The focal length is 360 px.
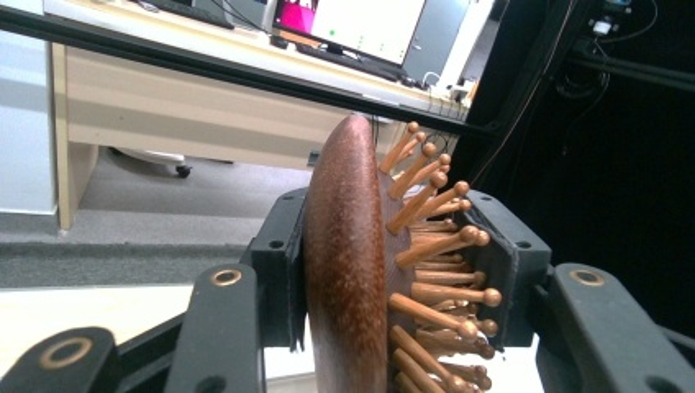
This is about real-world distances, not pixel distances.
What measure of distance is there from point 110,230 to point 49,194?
0.21 m

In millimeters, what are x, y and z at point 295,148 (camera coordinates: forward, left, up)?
(1367, 202, 186)

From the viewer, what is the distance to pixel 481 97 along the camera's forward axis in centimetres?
122.4

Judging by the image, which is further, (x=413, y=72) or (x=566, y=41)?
(x=413, y=72)

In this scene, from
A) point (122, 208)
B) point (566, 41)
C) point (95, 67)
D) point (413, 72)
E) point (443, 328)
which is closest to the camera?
point (443, 328)

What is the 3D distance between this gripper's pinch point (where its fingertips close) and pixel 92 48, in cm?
87.0

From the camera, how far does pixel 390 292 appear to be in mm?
86

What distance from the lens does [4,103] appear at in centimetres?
95.1

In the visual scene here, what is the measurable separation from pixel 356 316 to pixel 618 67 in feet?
4.40

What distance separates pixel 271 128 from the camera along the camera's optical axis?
4.223 ft

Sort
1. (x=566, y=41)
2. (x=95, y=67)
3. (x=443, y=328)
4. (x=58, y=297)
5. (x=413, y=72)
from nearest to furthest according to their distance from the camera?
(x=443, y=328)
(x=58, y=297)
(x=95, y=67)
(x=566, y=41)
(x=413, y=72)

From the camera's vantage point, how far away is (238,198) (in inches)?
66.49

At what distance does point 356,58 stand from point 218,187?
88.8cm

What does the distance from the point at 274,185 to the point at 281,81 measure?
1.06 metres

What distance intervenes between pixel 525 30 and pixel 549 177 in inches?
20.67

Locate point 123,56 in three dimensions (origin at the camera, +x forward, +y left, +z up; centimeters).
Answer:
(75.4, 48.0, 30.0)

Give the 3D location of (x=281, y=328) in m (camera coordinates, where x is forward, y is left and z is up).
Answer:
(0.081, 0.015, -0.030)

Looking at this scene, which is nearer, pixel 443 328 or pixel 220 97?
pixel 443 328

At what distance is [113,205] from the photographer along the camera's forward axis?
4.463 ft

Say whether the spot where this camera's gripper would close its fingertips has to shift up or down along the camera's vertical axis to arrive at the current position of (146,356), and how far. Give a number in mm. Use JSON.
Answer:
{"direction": "down", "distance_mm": 23}

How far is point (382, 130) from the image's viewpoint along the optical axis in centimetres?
143.8

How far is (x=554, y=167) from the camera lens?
1.29 m

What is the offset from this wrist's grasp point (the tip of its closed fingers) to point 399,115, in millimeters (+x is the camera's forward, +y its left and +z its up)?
(970, -145, 255)

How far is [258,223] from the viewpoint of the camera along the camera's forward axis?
1.56 metres

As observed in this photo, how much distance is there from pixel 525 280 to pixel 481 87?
126.6 centimetres

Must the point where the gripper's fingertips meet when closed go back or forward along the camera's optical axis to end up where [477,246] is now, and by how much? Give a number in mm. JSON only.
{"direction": "back", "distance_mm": 20}

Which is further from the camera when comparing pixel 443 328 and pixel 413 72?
pixel 413 72
